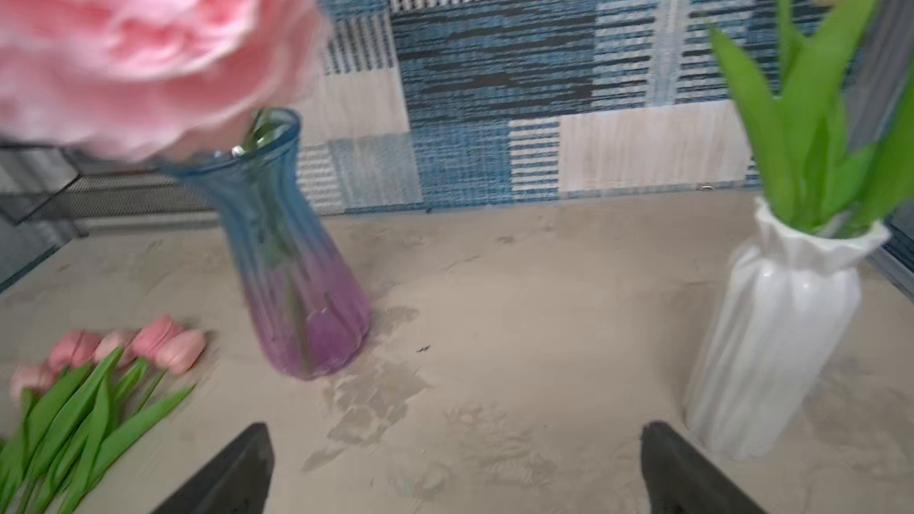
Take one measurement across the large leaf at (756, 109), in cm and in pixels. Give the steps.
Physical size ≈ 8.7 cm
Opposite edges: (731, 40), (794, 213)
Size in the image = √((794 − 731)² + (213 − 40)²) = 184 px
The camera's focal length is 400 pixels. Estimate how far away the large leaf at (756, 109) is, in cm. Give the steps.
Depth = focal length × physical size ÷ size in the image = 400 × 8.7 ÷ 184 = 18.9 cm
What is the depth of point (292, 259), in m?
0.34
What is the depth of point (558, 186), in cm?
59.4
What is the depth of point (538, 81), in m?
0.52
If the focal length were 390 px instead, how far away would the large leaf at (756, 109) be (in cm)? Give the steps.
Depth = focal length × physical size ÷ size in the image = 390 × 8.7 ÷ 184 = 18.4 cm
